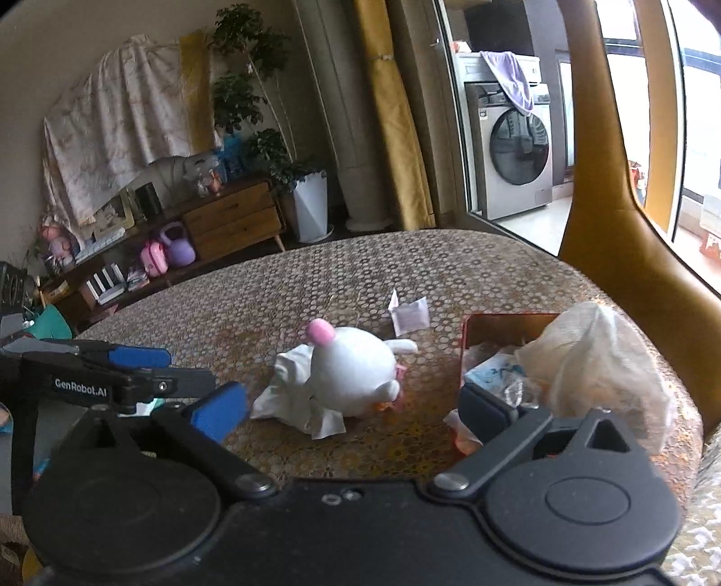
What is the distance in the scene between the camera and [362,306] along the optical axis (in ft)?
1.68

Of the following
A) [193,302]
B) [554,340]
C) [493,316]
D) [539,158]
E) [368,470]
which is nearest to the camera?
[554,340]

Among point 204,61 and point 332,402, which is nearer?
point 332,402

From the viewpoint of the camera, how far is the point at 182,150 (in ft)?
4.98

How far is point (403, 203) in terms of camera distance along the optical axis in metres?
1.60

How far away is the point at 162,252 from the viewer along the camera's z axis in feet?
5.35

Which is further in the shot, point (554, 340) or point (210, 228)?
point (210, 228)

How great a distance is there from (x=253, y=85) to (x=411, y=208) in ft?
3.50

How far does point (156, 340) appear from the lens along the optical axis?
22.51 inches

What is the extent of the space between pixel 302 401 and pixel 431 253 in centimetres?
37.5

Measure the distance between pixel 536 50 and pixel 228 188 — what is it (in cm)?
196.2

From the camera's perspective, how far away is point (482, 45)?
1515 mm

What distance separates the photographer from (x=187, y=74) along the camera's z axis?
1.33 m

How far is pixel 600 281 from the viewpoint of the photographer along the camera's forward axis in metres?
0.61

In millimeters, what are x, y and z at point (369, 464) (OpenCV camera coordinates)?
(15, 152, 298)

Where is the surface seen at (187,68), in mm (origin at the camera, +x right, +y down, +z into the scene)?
(-910, -1295, 1312)

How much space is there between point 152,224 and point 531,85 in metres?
2.24

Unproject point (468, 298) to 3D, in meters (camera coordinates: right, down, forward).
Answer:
(0.166, -0.012, 0.470)

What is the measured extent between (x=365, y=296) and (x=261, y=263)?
308 mm

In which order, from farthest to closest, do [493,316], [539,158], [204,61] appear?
[539,158]
[204,61]
[493,316]

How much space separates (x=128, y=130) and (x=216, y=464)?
6.717 ft

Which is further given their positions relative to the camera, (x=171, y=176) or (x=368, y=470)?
(x=171, y=176)

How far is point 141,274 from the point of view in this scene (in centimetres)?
163.9
